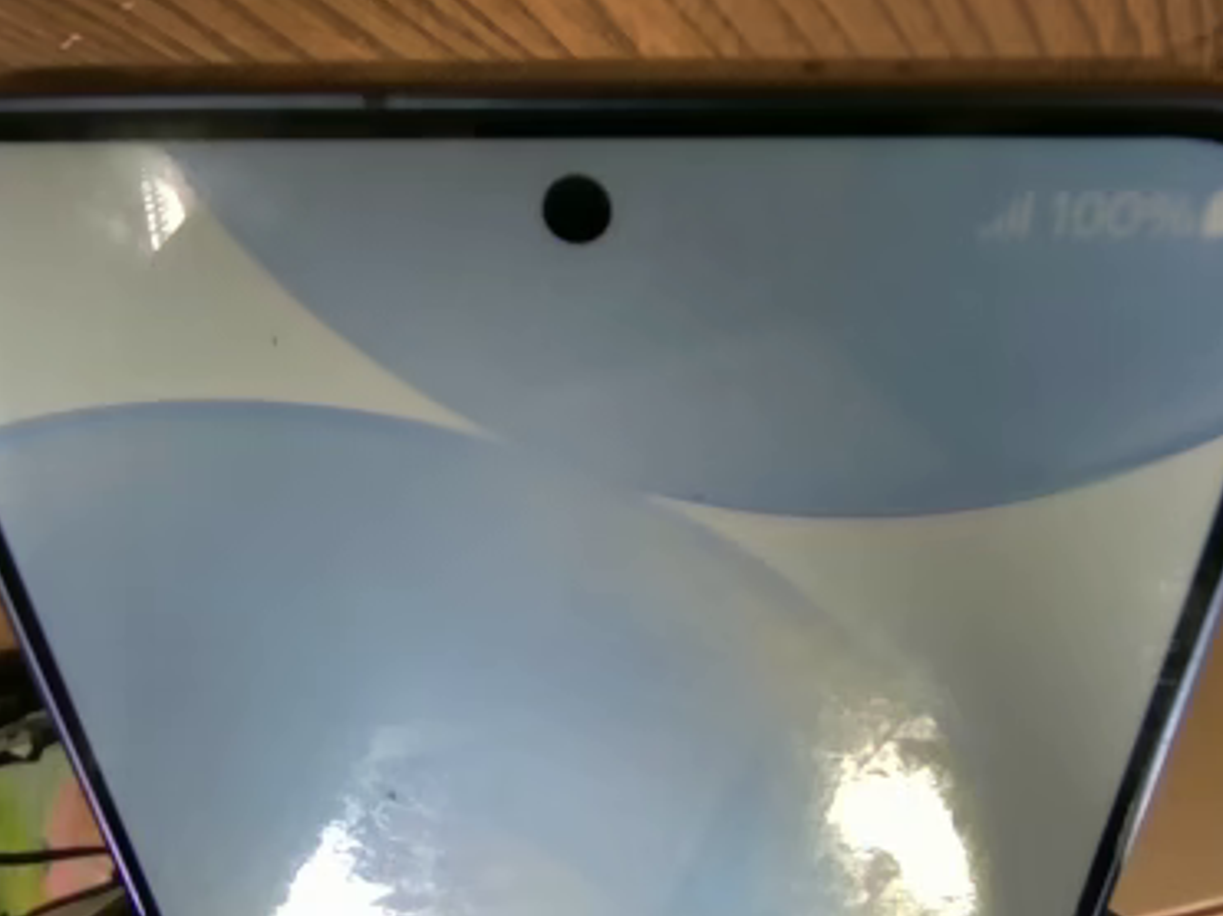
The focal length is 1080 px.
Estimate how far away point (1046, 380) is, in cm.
6.1
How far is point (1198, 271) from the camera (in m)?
0.057
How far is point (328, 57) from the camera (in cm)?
16.7
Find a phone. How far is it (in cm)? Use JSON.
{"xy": [608, 459], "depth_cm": 6.5}
